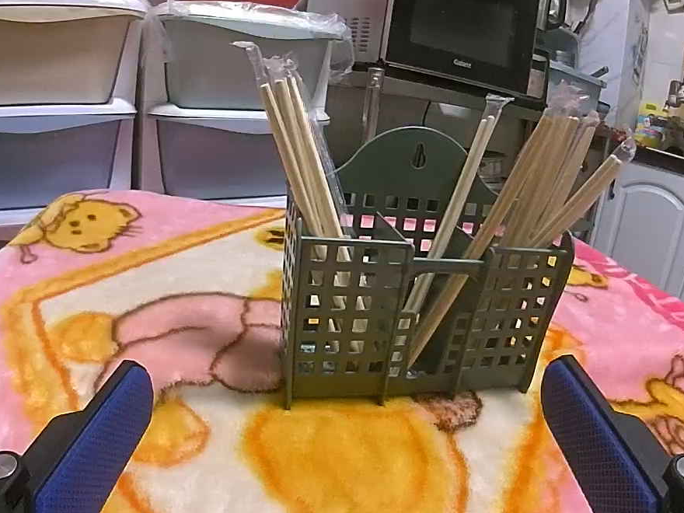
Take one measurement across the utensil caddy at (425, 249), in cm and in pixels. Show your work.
True size ~ 17.4 cm
Endpoints: (420, 128), (431, 392)
Apparent size = sqrt((431 - 420)**2 + (392 - 128)**2) = 264 px
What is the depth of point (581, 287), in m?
0.517
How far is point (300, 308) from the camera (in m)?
0.257
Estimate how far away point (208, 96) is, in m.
0.741
